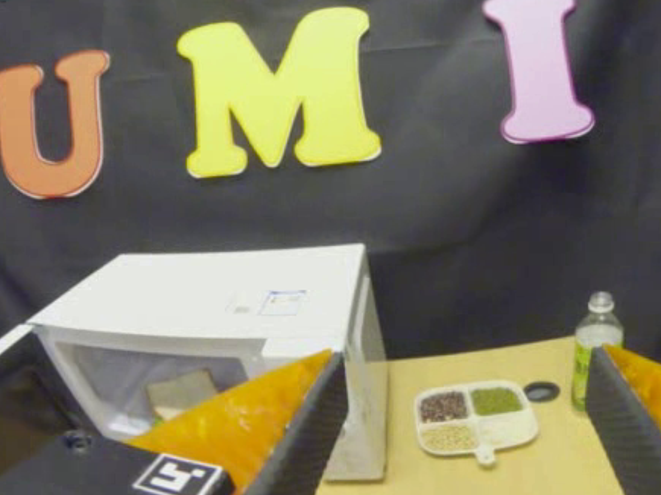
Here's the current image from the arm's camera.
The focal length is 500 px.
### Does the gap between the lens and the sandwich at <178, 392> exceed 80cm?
No.

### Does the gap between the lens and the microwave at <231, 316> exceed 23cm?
Yes.

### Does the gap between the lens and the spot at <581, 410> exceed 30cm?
Yes.

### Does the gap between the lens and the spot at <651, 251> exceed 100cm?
No.

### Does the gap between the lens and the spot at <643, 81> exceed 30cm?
Yes.

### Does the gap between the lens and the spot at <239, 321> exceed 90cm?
No.

